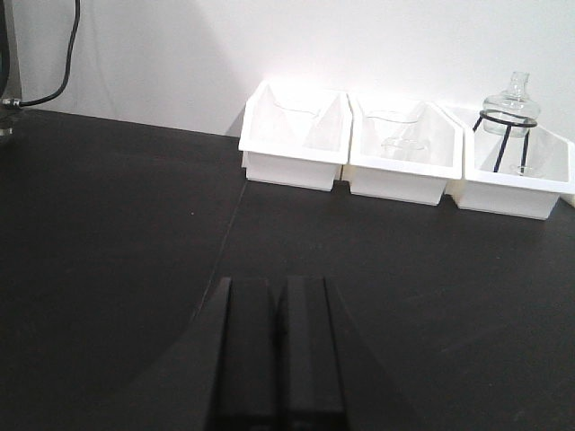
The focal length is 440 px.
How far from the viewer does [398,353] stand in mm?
369

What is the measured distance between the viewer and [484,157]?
2.260 ft

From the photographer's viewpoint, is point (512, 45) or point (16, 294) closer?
point (16, 294)

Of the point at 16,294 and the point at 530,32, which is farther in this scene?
the point at 530,32

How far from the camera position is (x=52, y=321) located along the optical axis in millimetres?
361

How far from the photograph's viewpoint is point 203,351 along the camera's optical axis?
8.3 cm

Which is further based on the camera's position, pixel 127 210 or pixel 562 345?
pixel 127 210

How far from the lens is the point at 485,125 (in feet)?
2.242

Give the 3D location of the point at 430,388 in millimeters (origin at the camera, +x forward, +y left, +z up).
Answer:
(337, -117, -144)

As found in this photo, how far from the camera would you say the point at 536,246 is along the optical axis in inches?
22.47

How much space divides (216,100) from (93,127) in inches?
8.94

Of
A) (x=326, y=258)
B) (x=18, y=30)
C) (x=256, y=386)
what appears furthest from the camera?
(x=18, y=30)

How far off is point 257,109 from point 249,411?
628 millimetres

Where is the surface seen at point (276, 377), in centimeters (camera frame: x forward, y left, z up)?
(8.0, 0.0, -3.2)

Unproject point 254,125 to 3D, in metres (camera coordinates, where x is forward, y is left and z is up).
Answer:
(0.659, 0.030, 0.107)

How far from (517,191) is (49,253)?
0.602 metres

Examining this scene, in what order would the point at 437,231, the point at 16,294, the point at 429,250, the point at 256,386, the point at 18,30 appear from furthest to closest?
1. the point at 18,30
2. the point at 437,231
3. the point at 429,250
4. the point at 16,294
5. the point at 256,386

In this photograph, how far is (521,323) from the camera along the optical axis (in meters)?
0.423

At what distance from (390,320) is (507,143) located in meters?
0.395

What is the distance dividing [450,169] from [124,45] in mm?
594

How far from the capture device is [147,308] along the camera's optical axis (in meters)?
0.385

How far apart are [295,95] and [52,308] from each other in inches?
21.81

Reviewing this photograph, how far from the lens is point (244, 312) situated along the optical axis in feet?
0.320
